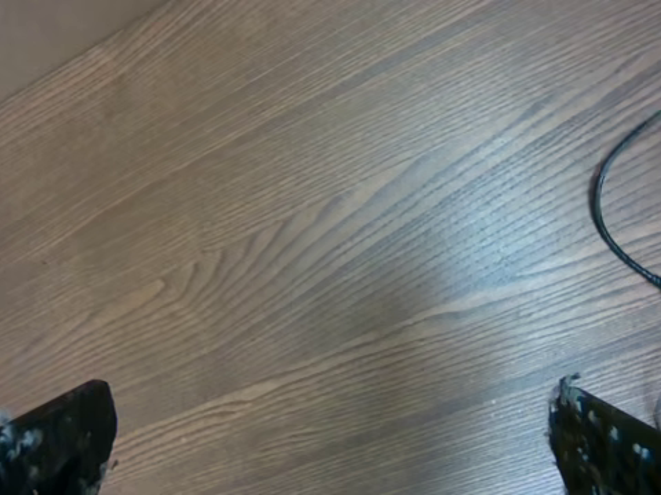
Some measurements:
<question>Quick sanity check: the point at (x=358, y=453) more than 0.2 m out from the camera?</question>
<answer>Yes.</answer>
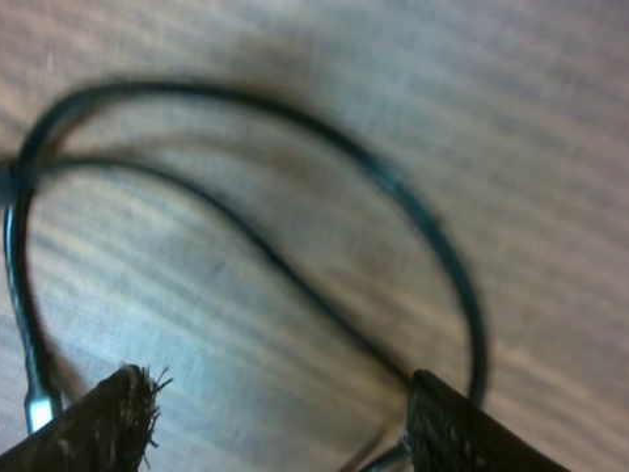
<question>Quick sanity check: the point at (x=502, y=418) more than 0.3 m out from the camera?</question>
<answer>No.</answer>
